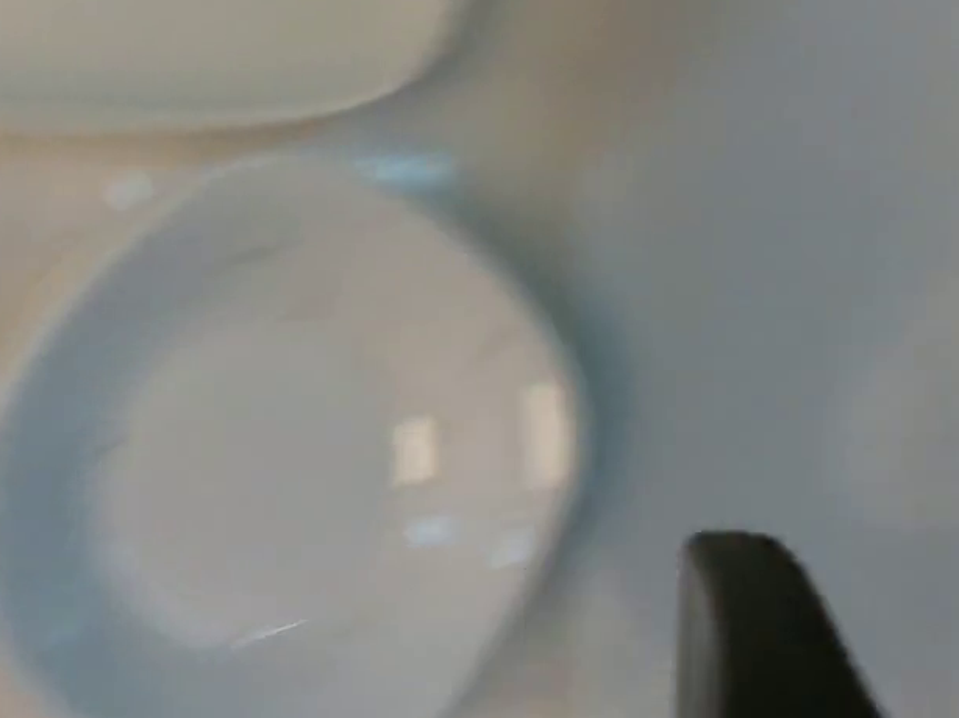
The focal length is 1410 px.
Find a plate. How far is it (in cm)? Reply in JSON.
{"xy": [275, 454], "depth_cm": 32.6}
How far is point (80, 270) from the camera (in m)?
0.294
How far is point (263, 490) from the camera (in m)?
0.324
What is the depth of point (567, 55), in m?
0.376
